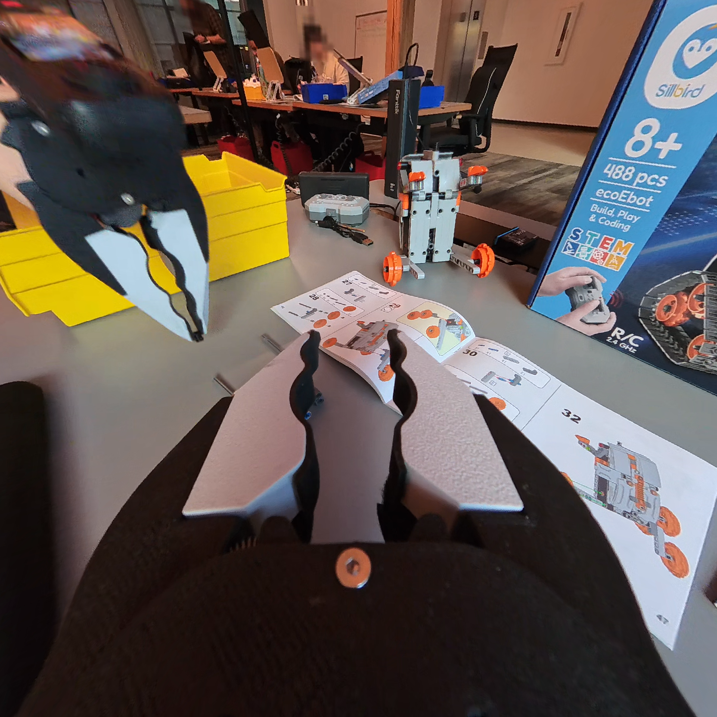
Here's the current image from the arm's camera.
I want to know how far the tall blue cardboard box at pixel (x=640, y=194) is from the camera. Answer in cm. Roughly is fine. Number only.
22
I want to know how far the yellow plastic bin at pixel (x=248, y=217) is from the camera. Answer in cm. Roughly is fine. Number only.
36
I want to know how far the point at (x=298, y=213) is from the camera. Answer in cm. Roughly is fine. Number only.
57
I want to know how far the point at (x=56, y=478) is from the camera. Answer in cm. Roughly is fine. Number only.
20
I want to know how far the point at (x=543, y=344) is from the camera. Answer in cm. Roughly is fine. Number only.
29
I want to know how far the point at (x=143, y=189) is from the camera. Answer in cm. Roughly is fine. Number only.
19
